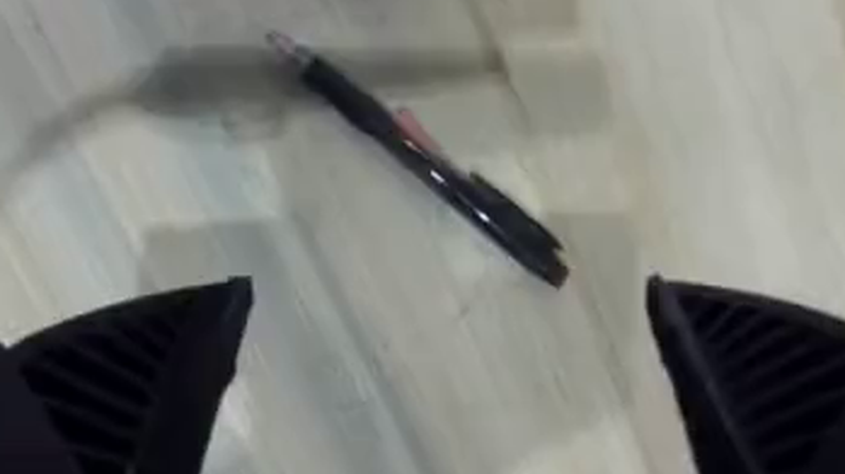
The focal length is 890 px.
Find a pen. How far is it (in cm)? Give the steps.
Position in the image: (432, 165)
Edges: (277, 33), (567, 274)
Size in pixels = √((567 − 277)² + (274 − 33)²) = 377 px
Real size ≈ 14.3 cm
Depth = focal length × real size ÷ size in pixels = 890 × 14.3 ÷ 377 = 33.8 cm
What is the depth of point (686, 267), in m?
0.36
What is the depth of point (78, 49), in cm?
30.2
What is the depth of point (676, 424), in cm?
38.1
